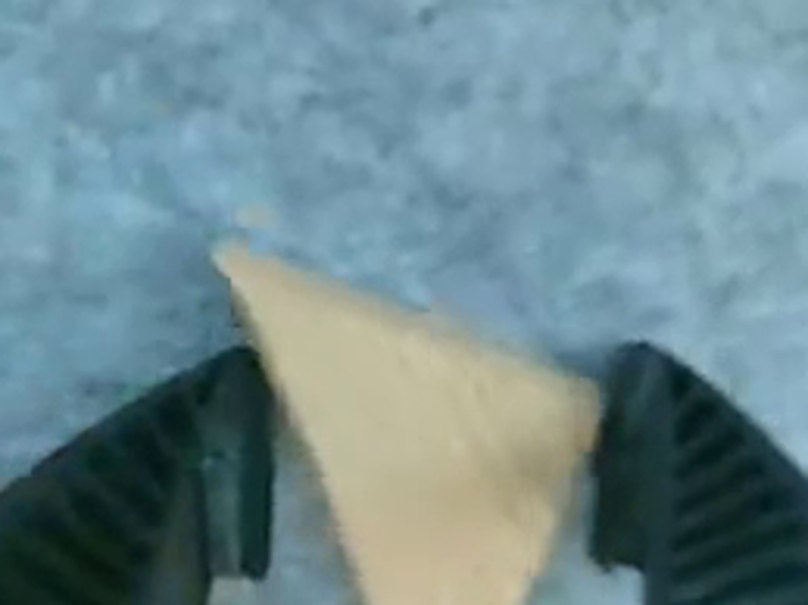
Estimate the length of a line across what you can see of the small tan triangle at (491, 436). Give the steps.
Actual span ≈ 2.5 cm
Edges: (329, 507), (598, 390)
Apparent span = √((598 − 329)² + (507 − 390)²) = 293 px
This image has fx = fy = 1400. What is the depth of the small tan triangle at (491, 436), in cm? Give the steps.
Depth = focal length × actual span ÷ apparent span = 1400 × 2.5 ÷ 293 = 11.9 cm
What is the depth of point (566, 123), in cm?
11.7
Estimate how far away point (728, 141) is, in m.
0.117
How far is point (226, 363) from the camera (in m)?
0.114
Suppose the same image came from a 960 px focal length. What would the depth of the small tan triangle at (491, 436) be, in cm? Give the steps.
Depth = focal length × actual span ÷ apparent span = 960 × 2.5 ÷ 293 = 8.2 cm
